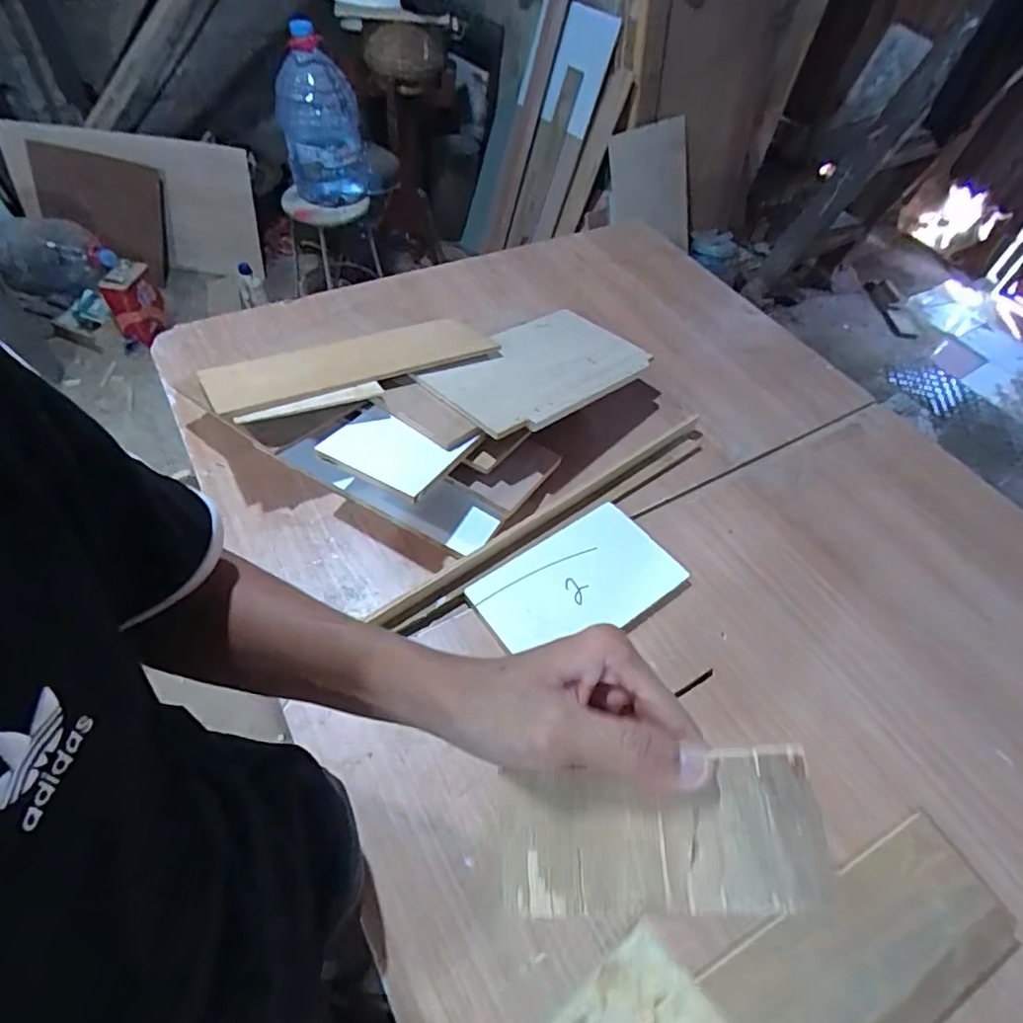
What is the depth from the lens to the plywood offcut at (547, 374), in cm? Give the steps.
Opposite edges: (417, 378), (651, 357)
True size across the line of sight ≈ 40.0 cm
Size in pixels = √((651 − 417)² + (378 − 357)²) = 235 px
Focal length ≈ 570 px
Distance from the camera = focal length × true size / size in pixels = 570 × 40.0 / 235 = 97.0 cm
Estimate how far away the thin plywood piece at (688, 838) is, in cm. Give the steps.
Opposite edges: (500, 838), (825, 828)
True size across the line of sight ≈ 12.8 cm
Size in pixels = √((825 − 500)² + (838 − 828)²) = 325 px
Distance from the camera = focal length × true size / size in pixels = 570 × 12.8 / 325 = 22.4 cm
